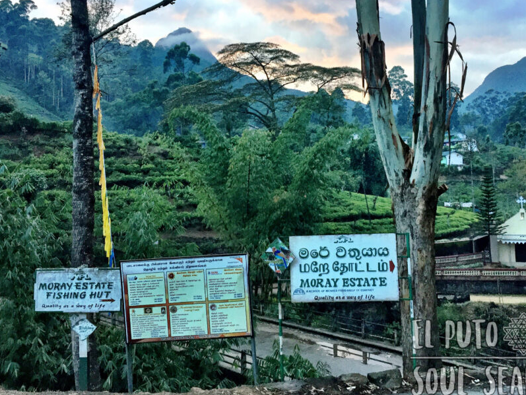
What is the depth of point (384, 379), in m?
4.88
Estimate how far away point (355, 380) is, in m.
4.85
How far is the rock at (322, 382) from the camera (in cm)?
482.4
